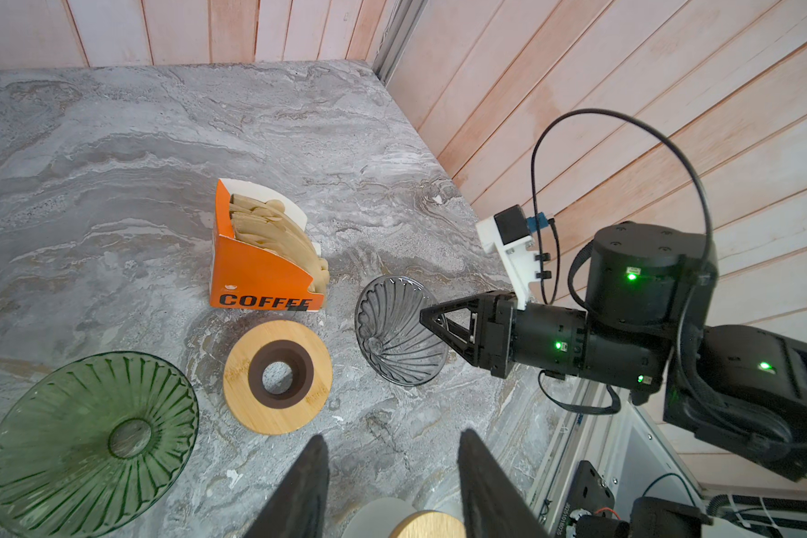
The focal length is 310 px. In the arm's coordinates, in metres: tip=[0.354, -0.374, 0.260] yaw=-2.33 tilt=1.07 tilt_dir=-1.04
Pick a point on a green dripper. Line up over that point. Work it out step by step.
Green dripper: pixel (93, 441)
Spot straight below the gripper: (270, 462)
Gap right in the picture ~ -0.128 m
Gap up in the picture ~ 0.013 m
Picture right, in the arm's axes = (cos(yaw), sin(yaw)) = (cos(-2.33), sin(-2.33)) = (-0.688, -0.725)
Picture up, in the arm's axes = (-sin(yaw), cos(yaw)) = (0.725, -0.688)
Move = gap right * picture right + gap up * picture up = -0.128 * (-0.688, -0.725) + 0.013 * (0.725, -0.688) = (0.097, 0.084) m
New position = tip + move = (0.354, -0.374) + (0.097, 0.084) = (0.451, -0.290) m
Length of the move = sqrt(0.097**2 + 0.084**2) = 0.128 m
Lined up already (within 0.02 m)? 0.128 >= 0.02, so no
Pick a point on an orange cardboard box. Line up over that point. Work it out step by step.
Orange cardboard box: pixel (258, 276)
Spot straight below the gripper: (270, 462)
Gap right in the picture ~ -0.046 m
Gap up in the picture ~ 0.134 m
Picture right, in the arm's axes = (cos(yaw), sin(yaw)) = (cos(-2.33), sin(-2.33)) = (-0.688, -0.725)
Picture up, in the arm's axes = (-sin(yaw), cos(yaw)) = (0.725, -0.688)
Move = gap right * picture right + gap up * picture up = -0.046 * (-0.688, -0.725) + 0.134 * (0.725, -0.688) = (0.129, -0.059) m
New position = tip + move = (0.354, -0.374) + (0.129, -0.059) = (0.483, -0.433) m
Length of the move = sqrt(0.129**2 + (-0.059)**2) = 0.142 m
Lined up already (within 0.02 m)? 0.142 >= 0.02, so no
